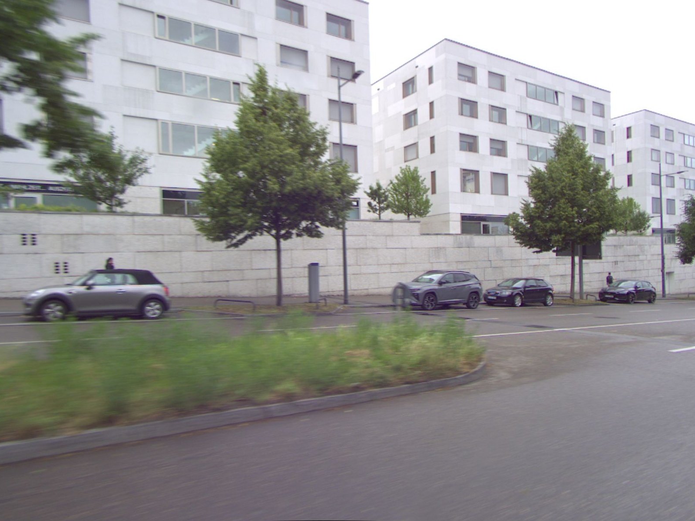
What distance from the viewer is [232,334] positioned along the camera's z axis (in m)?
6.68

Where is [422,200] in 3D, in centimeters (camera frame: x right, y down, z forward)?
(576, -446, 3345)

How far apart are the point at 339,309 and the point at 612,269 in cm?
3512

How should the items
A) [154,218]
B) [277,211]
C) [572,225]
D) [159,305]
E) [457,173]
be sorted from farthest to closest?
1. [457,173]
2. [572,225]
3. [154,218]
4. [277,211]
5. [159,305]

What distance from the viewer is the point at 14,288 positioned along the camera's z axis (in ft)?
53.7

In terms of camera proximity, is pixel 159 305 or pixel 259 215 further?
pixel 259 215

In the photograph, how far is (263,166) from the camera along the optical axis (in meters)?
14.5

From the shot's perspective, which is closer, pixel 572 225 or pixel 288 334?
pixel 288 334

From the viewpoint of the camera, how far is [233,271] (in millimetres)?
21202

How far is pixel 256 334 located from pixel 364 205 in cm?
2547

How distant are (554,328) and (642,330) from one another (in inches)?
86.8

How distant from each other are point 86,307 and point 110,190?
8964mm

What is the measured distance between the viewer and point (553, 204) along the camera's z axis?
2586 cm

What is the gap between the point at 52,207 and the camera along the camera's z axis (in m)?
17.0

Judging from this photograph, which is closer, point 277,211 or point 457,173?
point 277,211

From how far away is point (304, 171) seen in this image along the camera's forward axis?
1446cm

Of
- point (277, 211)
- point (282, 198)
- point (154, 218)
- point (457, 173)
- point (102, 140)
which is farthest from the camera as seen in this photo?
point (457, 173)

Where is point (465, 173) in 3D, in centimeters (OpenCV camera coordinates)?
(1031, -730, 3805)

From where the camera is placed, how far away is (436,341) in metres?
6.82

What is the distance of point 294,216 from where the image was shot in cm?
1797

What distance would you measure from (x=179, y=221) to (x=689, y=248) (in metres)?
39.5

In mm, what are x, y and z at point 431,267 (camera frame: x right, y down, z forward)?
(5513, 468, 28652)

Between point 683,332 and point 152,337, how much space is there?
12780 mm
